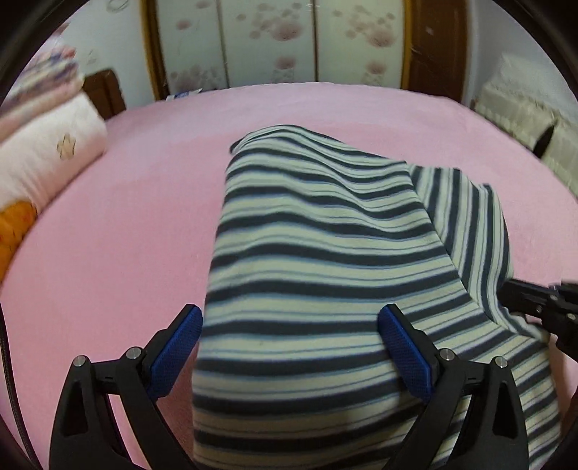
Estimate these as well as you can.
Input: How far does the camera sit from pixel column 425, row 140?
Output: 35 cm
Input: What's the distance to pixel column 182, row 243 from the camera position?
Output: 19 cm
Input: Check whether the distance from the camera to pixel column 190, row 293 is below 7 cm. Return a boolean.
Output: false
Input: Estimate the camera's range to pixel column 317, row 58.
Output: 123 cm
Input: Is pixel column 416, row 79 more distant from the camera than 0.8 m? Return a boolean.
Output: true
